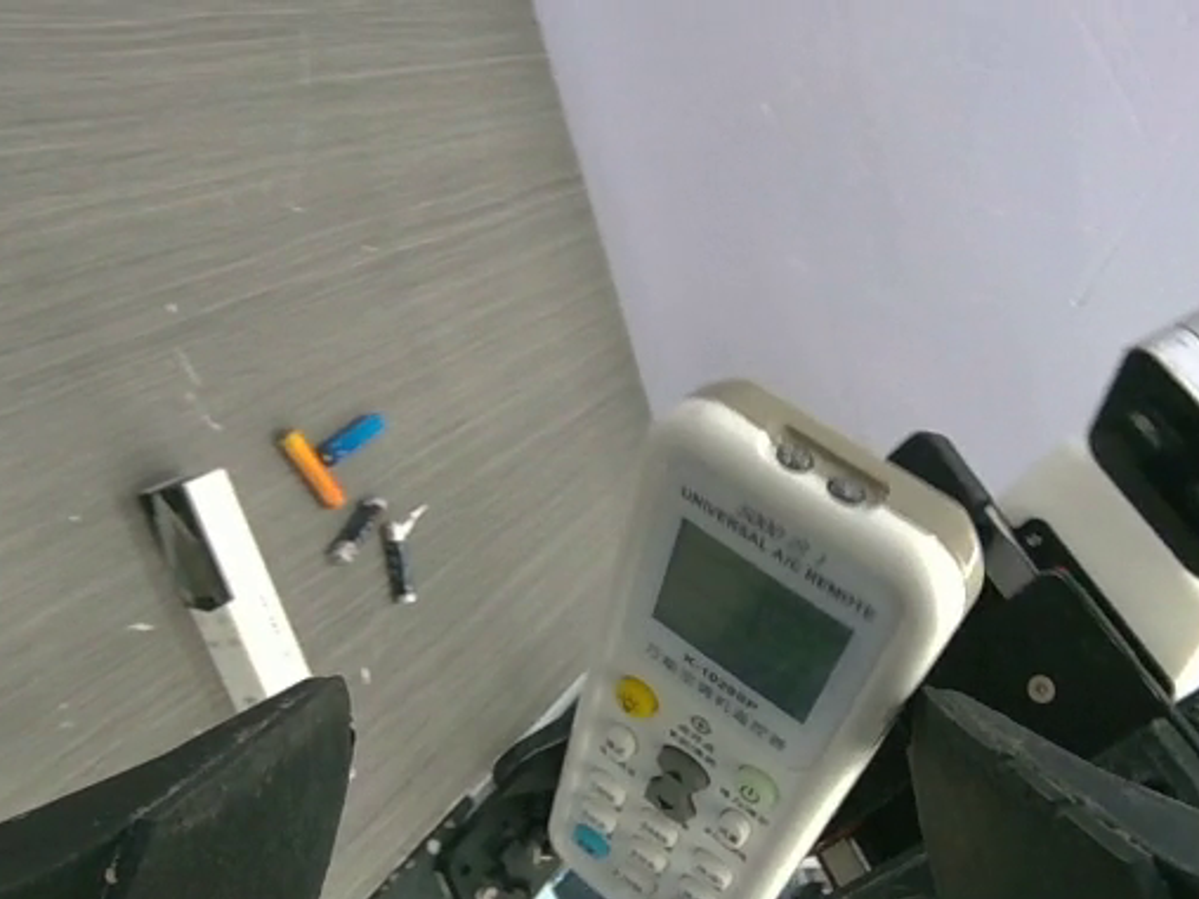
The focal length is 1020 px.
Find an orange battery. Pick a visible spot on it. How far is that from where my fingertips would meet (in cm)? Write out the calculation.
Where the fingertips would meet: pixel (622, 695), depth ≈ 14.9 cm
Orange battery: pixel (293, 442), depth ≈ 47.8 cm
Forward = object depth - fingertip depth = 47.8 - 14.9 = 32.9 cm
Right of the fingertips ≈ -16.2 cm
Down from the fingertips ≈ -7.8 cm
Total distance = √(forward² + right² + down²) = √(32.9² + (-16.2)² + (-7.8)²) = 37.5 cm
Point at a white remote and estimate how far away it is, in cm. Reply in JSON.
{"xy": [801, 572], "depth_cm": 13.3}
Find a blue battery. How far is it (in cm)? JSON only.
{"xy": [362, 430], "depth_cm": 51.8}
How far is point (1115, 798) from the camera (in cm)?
9.5
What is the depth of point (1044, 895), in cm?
9.8
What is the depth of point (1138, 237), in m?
0.632
